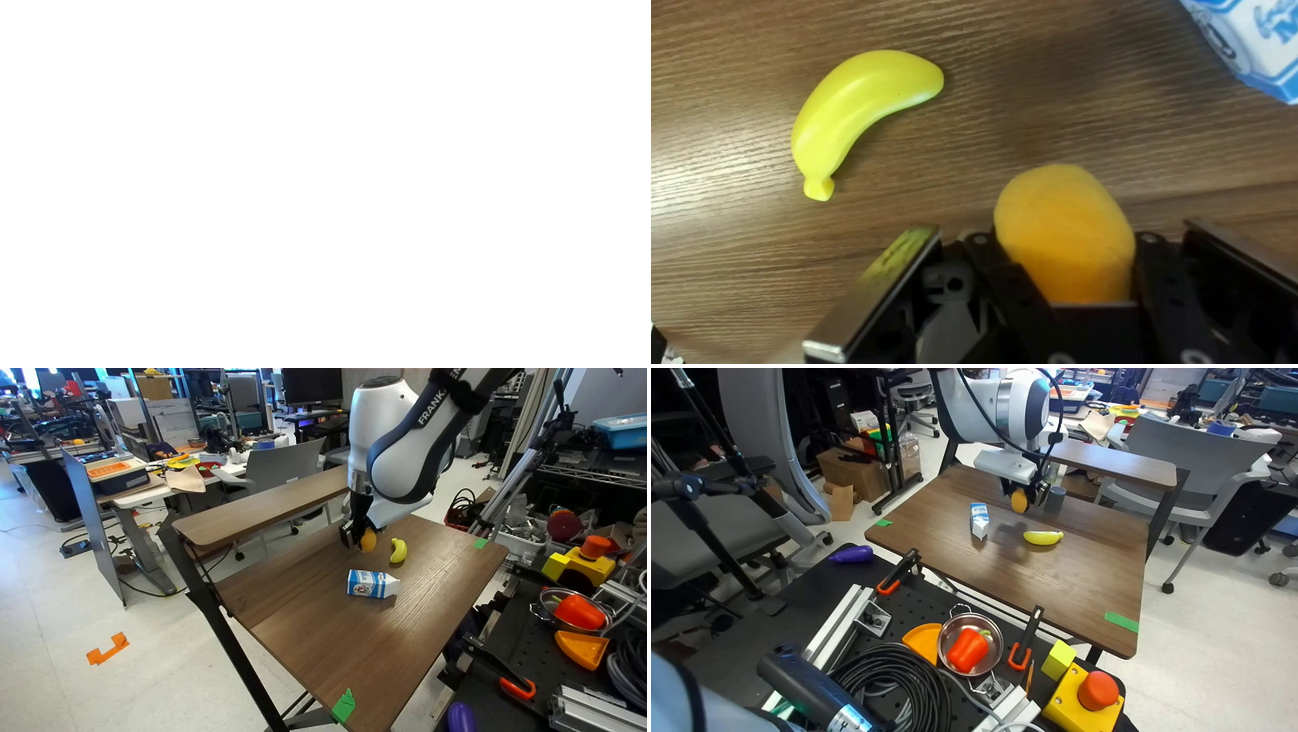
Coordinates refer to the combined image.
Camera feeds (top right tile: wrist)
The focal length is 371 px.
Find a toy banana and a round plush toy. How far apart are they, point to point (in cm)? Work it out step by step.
Toy banana: at (864, 111), depth ~ 17.3 cm
Round plush toy: at (1062, 227), depth ~ 12.8 cm
Offset across the image ~ 9.5 cm
Depth offset = 17.3 - 12.8 = 4.5 cm
Distance = sqrt(offset across the image**2 + depth offset**2) = sqrt(9.5**2 + 4.5**2) = 10.5 cm
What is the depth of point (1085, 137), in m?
0.19
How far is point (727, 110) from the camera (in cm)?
21.0
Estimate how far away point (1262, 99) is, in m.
0.17
